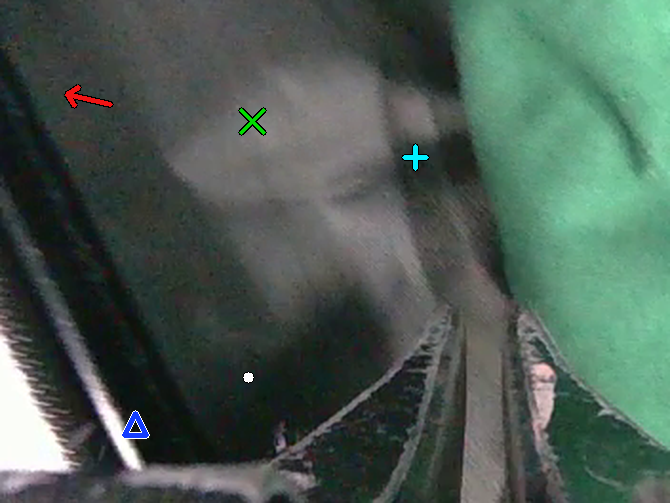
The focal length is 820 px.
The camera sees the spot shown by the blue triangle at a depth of 0.123 m.
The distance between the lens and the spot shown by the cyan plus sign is 0.188 m.
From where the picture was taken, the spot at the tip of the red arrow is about 0.139 m away.
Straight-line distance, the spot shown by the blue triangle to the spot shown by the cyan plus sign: 0.092 m.
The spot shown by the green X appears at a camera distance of 0.172 m.
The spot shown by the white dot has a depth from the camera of 0.146 m.
